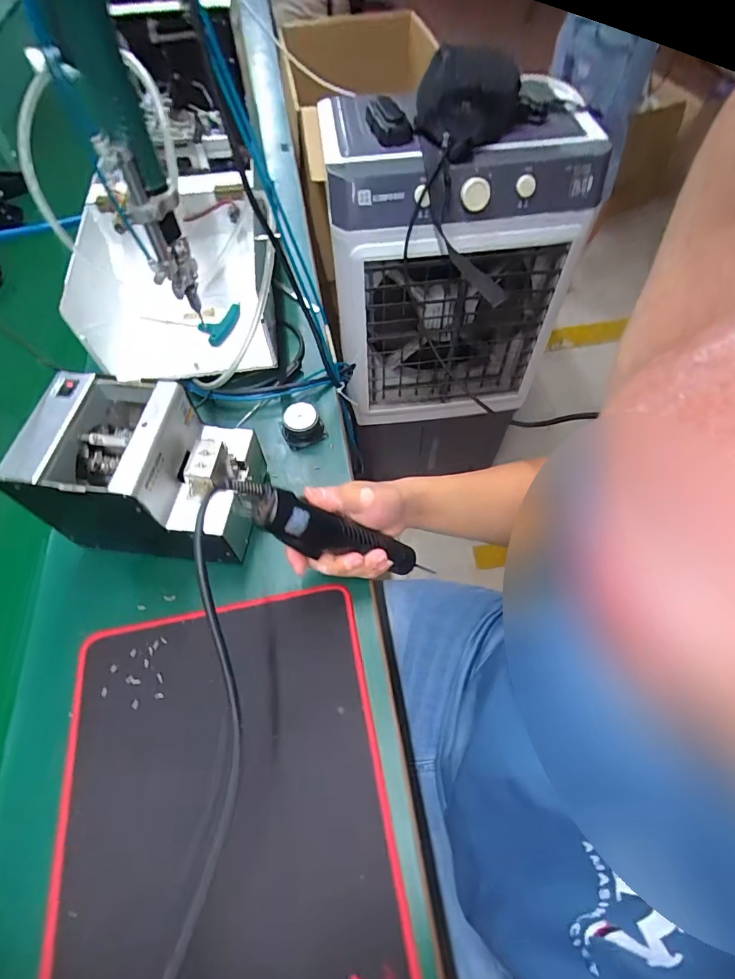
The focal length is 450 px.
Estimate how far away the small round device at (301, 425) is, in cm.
57.1
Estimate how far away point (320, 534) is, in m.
0.41
